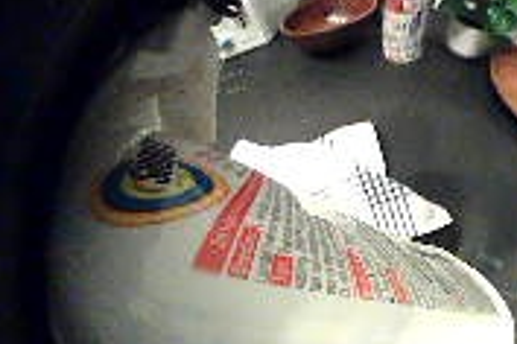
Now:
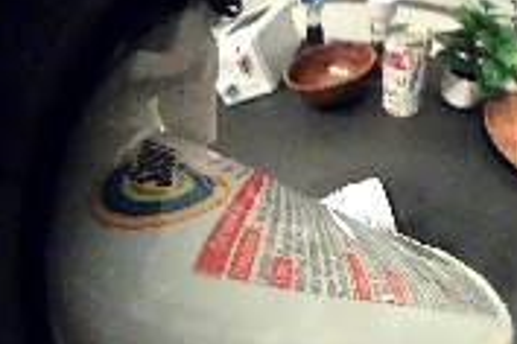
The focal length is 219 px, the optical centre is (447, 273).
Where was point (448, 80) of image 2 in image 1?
[453, 27]
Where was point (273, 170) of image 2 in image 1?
[262, 118]
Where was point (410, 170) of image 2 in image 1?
[406, 116]
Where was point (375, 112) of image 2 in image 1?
[373, 58]
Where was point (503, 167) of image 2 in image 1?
[508, 121]
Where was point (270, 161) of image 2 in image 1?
[265, 112]
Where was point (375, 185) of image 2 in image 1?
[366, 128]
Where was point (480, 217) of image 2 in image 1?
[479, 168]
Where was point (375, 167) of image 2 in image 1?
[368, 112]
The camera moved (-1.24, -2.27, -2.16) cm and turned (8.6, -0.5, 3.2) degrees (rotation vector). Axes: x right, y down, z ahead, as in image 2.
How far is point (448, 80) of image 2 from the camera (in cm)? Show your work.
Match in image 1: (453, 27)
Lens distortion: too large to triangulate
Depth by eye ≈ 34.4 cm
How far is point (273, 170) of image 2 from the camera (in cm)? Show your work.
Match in image 1: (262, 118)
Lens distortion: too large to triangulate
Depth by eye ≈ 31.6 cm
